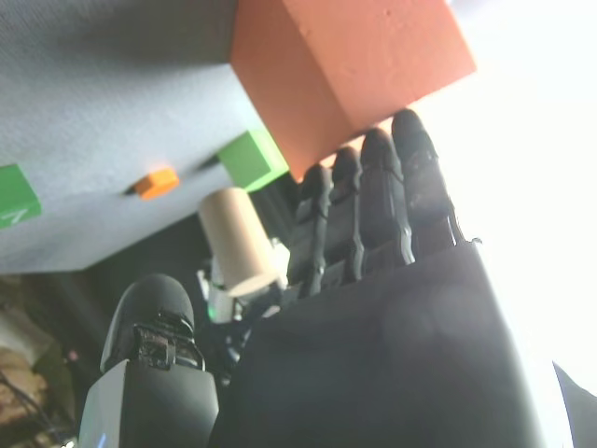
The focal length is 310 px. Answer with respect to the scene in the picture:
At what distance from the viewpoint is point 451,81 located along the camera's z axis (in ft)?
0.572

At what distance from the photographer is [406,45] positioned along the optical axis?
16.5cm

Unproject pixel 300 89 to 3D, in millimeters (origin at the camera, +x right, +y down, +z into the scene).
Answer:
(-10, -81, 166)

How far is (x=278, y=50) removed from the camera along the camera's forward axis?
16.5 centimetres

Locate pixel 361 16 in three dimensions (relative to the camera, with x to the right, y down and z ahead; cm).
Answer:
(2.1, -11.3, 15.5)

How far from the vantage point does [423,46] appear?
0.556 ft

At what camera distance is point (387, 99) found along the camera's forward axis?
155 mm

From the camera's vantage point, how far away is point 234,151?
43.7cm

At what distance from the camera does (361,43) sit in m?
0.153

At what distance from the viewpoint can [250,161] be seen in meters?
0.433

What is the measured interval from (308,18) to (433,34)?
0.077m

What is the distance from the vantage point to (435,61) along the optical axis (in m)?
0.172

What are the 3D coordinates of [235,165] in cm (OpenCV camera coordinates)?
(-12.1, -10.5, 44.4)
